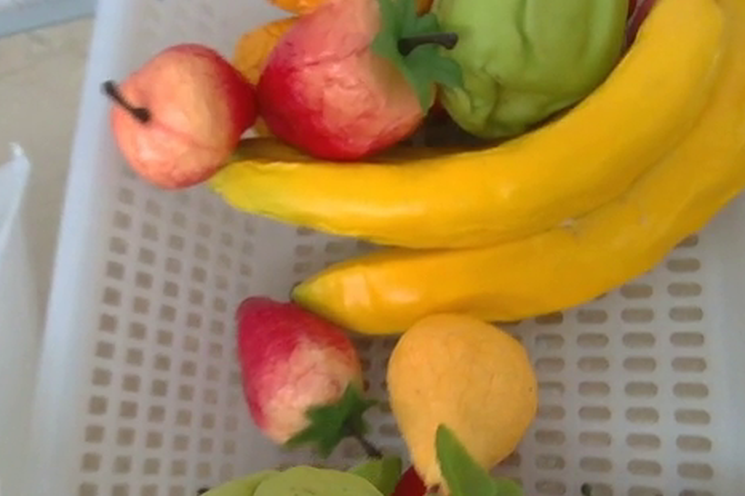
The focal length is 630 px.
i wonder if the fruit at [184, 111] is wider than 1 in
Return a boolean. true
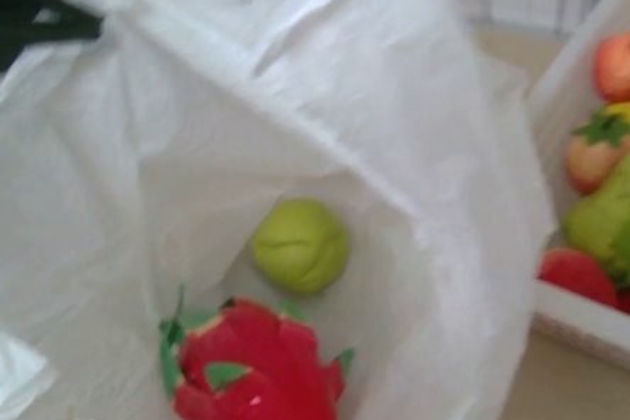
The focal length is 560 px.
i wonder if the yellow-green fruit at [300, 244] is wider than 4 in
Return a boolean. false
